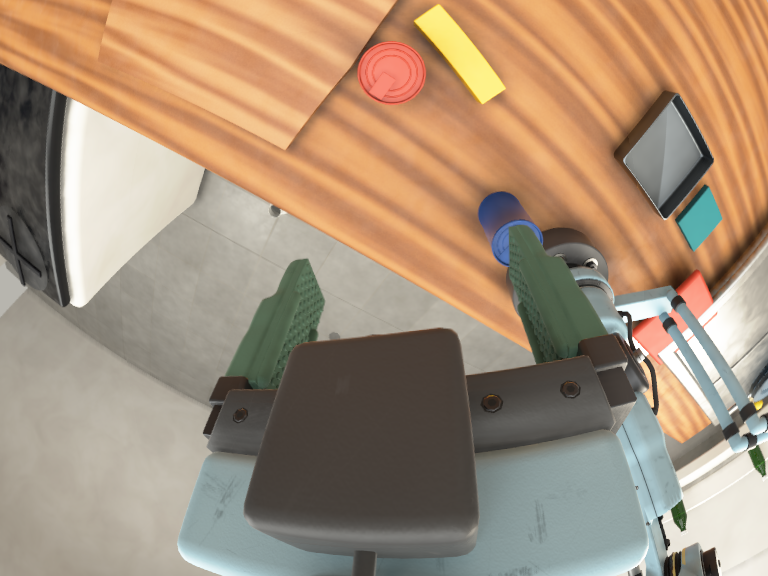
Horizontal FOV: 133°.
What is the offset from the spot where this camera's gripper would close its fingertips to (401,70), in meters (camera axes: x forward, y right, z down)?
(0.097, 0.003, -0.186)

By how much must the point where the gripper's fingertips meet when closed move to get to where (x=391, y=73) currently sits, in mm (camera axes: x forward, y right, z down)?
(100, -6, -184)

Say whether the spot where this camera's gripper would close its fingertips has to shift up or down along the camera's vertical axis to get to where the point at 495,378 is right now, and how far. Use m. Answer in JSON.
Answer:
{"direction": "down", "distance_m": 0.031}

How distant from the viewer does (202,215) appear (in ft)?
4.846

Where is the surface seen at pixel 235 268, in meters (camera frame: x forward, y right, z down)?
(1.665, -0.801, -0.105)

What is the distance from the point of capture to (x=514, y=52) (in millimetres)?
295

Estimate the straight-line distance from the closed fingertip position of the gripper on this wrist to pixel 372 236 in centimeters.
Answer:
30.9

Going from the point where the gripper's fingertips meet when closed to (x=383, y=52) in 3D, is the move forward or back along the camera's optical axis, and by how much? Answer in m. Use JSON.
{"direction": "forward", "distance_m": 0.088}

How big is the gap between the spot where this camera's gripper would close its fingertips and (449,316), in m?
1.654

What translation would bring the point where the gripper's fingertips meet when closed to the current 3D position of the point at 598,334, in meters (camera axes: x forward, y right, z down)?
(-0.076, 0.049, 0.024)

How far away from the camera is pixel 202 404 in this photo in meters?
2.612

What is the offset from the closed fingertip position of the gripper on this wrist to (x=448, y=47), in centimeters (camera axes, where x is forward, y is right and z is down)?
(12.3, 5.5, -24.2)

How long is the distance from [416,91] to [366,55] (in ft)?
0.188

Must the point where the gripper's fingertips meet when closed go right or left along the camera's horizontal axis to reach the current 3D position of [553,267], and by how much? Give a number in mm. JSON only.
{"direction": "right", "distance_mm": 49}

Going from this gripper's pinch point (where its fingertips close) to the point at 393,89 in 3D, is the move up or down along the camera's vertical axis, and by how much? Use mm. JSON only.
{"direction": "up", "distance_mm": 171}

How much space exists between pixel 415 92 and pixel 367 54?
5.7 centimetres

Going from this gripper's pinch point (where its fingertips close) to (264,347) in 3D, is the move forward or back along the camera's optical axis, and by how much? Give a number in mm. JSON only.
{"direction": "back", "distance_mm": 47}

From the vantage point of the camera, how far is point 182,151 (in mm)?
388

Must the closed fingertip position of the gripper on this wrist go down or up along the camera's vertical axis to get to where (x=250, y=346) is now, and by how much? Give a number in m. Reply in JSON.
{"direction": "down", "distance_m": 0.032}

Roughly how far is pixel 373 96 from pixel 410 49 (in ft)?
0.187
